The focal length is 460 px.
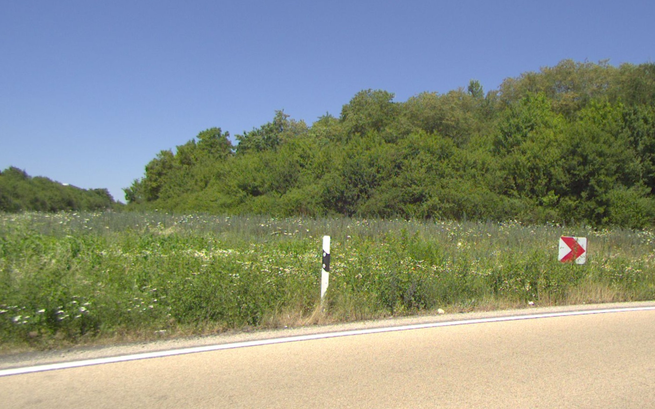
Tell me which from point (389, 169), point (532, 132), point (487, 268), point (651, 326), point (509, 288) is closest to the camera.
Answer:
point (651, 326)

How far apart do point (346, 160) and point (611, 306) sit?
45.0 metres

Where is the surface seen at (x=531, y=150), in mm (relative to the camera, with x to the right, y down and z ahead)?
(18192, -4643, 40005)

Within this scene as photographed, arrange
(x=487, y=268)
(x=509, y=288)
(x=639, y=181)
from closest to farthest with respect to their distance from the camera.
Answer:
(x=509, y=288)
(x=487, y=268)
(x=639, y=181)

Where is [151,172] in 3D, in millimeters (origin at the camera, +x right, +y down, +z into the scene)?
(-26221, -4615, 72364)

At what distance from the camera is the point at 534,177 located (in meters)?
39.6

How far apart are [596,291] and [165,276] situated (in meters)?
7.39

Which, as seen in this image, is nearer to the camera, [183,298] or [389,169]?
[183,298]

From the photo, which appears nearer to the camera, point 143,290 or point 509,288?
point 143,290

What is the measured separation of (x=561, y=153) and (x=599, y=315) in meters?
37.8

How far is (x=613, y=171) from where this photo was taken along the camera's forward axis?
124 ft

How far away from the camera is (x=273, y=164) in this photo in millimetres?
57713

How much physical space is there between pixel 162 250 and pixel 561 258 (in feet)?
25.6

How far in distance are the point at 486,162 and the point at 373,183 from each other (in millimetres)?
11287

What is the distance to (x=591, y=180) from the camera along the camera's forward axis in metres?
36.2

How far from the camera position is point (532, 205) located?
127 ft

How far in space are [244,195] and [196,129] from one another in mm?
28132

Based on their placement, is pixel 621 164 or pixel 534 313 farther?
pixel 621 164

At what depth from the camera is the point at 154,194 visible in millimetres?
73930

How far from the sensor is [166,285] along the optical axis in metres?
6.20

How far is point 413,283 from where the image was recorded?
7078 millimetres

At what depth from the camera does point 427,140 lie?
47.6 meters

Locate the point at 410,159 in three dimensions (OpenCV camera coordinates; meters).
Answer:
(8.31, -4.33, 46.02)
